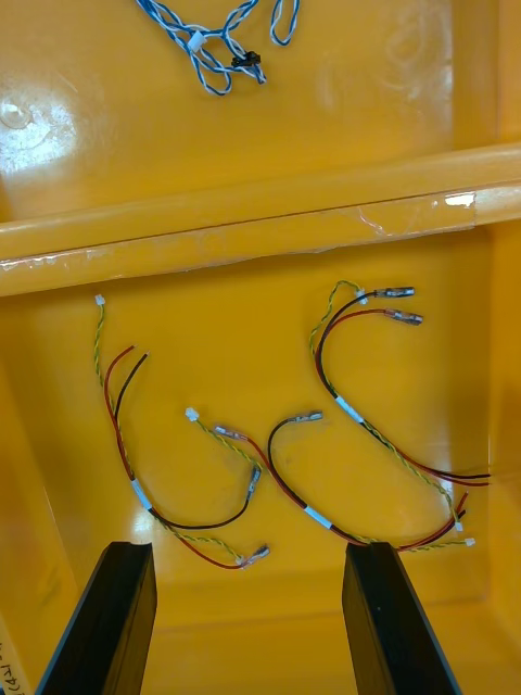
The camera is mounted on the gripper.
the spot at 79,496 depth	29.2 cm
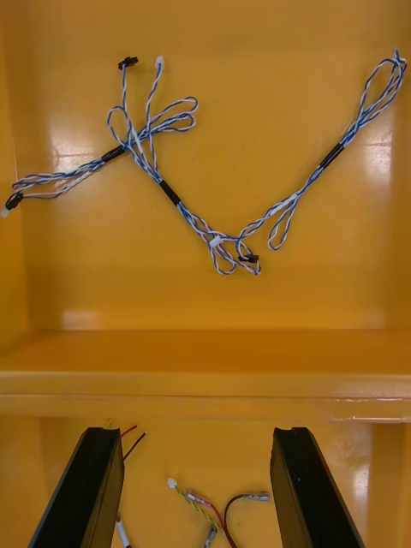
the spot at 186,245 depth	25.2 cm
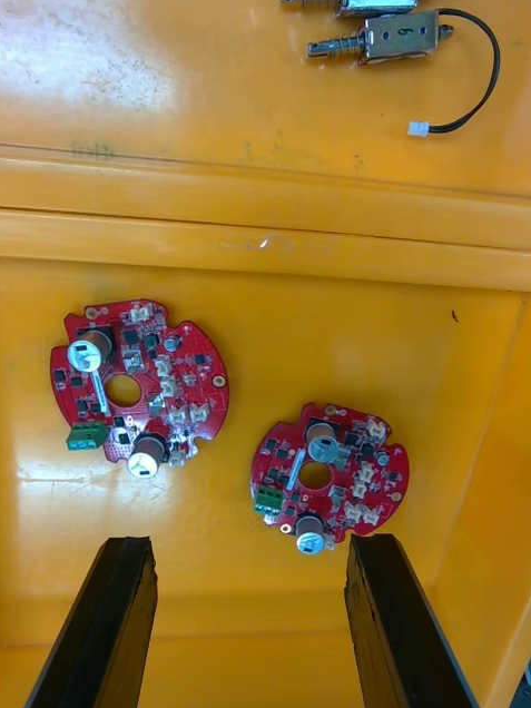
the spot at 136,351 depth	21.2 cm
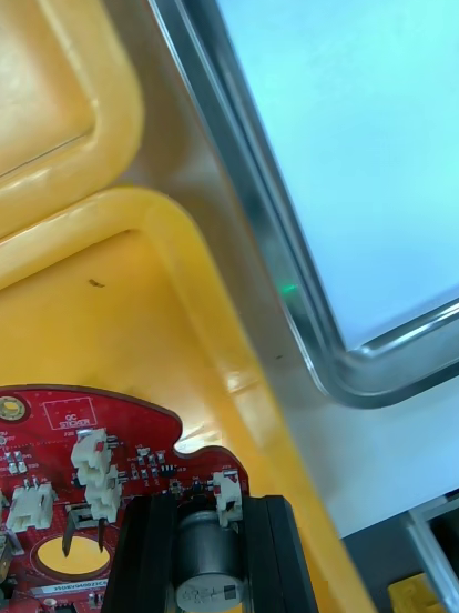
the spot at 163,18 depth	15.4 cm
